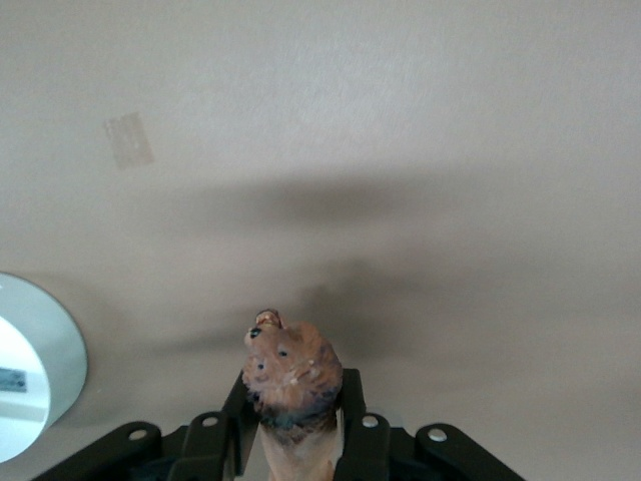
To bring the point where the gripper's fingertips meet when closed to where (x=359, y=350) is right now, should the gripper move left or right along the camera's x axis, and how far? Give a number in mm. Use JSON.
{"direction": "right", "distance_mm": 34}

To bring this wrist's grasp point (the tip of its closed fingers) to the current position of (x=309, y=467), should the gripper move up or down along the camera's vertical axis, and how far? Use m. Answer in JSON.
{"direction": "down", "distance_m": 0.019}

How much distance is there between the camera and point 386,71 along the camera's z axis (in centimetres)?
21.6

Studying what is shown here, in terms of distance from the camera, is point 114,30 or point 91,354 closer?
point 114,30

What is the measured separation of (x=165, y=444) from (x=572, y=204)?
0.245 meters

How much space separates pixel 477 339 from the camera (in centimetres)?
25.7

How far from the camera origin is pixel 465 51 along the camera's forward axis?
0.697ft

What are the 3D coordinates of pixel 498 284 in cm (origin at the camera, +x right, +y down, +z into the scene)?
(11.2, 2.5, 24.7)

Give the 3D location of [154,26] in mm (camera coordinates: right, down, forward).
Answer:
(-93, -120, 211)

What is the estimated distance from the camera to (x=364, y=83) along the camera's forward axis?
0.714 ft

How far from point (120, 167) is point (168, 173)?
0.029m

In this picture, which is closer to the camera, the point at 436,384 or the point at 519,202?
the point at 519,202

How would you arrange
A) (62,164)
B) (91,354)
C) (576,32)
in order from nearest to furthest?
(576,32) < (62,164) < (91,354)

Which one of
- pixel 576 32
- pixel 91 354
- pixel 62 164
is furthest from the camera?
pixel 91 354

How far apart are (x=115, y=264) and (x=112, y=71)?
0.115 m

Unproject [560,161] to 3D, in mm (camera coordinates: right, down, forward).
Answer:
(140, -49, 227)

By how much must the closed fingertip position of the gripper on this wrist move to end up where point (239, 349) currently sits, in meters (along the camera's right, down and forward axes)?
(-0.046, 0.008, 0.097)

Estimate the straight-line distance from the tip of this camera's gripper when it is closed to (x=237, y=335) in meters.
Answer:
0.106

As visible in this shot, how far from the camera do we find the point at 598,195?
23.2cm

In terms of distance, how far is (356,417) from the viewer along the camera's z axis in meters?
0.120

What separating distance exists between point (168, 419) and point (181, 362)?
1.92 inches

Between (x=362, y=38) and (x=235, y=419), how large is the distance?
0.645ft

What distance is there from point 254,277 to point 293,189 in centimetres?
6.1

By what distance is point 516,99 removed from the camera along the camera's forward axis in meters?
0.219

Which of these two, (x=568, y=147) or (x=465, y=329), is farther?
(x=465, y=329)

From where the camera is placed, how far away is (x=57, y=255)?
0.809 ft

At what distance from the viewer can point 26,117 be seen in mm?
225
